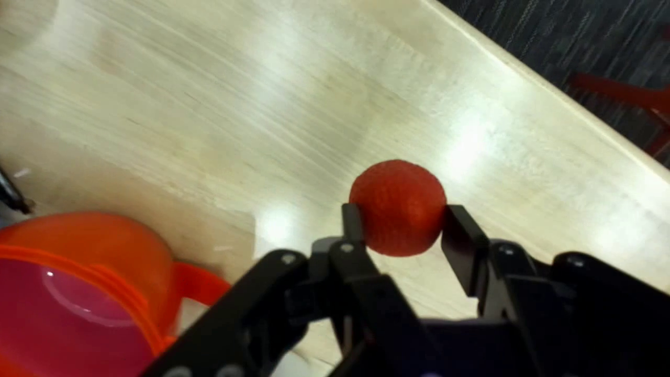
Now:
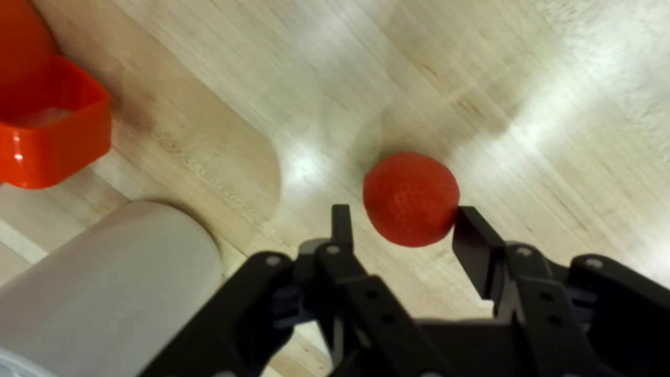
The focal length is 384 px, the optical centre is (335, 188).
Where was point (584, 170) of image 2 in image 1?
[560, 248]
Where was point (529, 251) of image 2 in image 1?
on the gripper
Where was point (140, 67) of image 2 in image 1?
[239, 256]
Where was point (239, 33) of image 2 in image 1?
[314, 220]
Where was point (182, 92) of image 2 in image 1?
hidden
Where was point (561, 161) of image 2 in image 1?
[544, 246]
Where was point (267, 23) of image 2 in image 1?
[333, 210]
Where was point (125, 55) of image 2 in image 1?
[228, 251]
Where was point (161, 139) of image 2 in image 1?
hidden
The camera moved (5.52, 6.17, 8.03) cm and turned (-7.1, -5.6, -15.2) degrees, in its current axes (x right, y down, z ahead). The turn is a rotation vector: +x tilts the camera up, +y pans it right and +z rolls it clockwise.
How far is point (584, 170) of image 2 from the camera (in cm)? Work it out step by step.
Match in image 1: (560, 248)
Lens distortion: small
Without the rotation = (560, 248) rotated by (7.1, 5.6, 15.2) degrees = (589, 267)
Shift in y = 267 - 170 = 97 px
Pixels from centre = 267 - 188 = 79 px
Depth = (focal length * move down - pixels from centre * move ahead) / shift = (384 * 6.17 - 79 * 8.03) / 97 = (2369.28 - 634.37) / 97 = 1734.91 / 97 = 17.9 cm
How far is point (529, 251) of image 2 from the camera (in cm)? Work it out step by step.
Match in image 1: it moves with the camera, so can't triangulate
Depth by eye ~ 12.4 cm
